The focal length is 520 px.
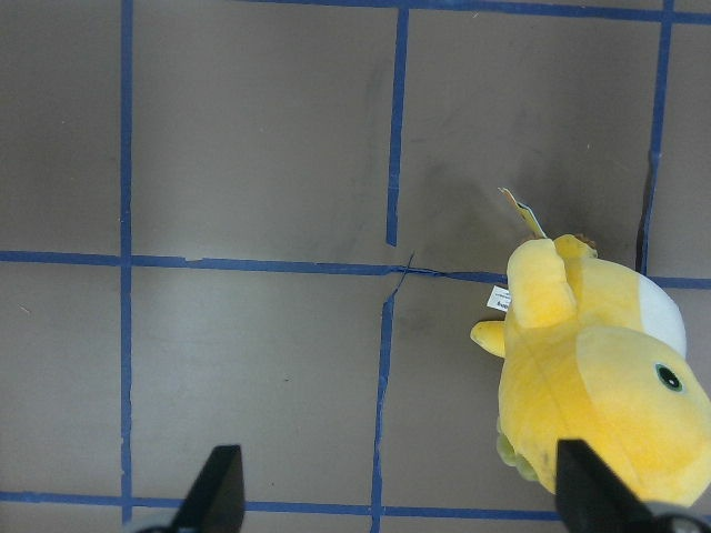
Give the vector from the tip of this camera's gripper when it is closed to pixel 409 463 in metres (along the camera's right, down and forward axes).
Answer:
(0.038, 0.128, 0.330)

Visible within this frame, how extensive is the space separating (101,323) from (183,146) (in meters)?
0.180

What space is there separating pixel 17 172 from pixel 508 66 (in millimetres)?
448

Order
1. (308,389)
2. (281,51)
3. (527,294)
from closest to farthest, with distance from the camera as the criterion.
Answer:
1. (527,294)
2. (281,51)
3. (308,389)

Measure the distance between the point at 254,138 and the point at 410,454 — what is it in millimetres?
327

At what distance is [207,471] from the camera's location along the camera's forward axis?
0.128 m

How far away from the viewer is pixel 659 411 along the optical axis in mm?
266

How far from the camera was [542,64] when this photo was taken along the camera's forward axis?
1.491ft

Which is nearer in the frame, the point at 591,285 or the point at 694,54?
the point at 591,285

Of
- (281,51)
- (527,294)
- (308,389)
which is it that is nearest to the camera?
(527,294)

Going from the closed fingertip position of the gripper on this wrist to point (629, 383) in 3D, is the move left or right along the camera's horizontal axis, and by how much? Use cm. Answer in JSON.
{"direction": "right", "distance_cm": 13.3}

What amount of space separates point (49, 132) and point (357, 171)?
0.276m

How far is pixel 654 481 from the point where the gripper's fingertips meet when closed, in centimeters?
17.9

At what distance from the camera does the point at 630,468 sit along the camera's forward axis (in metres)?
0.263

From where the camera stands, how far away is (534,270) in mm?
344

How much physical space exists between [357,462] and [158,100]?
0.378 m

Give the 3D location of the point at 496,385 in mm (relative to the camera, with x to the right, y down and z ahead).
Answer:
(130, 110, 483)

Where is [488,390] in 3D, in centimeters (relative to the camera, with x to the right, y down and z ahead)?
(12.3, 11.5, 48.4)

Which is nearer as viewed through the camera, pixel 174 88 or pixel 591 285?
pixel 591 285

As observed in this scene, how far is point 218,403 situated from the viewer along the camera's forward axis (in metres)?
0.483

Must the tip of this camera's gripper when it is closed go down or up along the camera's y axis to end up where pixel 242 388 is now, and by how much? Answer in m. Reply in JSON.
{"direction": "down", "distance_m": 0.054}

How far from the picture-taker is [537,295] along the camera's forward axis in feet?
1.113

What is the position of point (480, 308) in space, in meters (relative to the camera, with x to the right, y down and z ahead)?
(0.114, 0.037, 0.476)

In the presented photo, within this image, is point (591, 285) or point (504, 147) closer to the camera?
point (591, 285)

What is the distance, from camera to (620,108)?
18.07 inches

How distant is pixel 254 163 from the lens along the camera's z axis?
461mm

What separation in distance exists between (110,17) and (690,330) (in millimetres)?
595
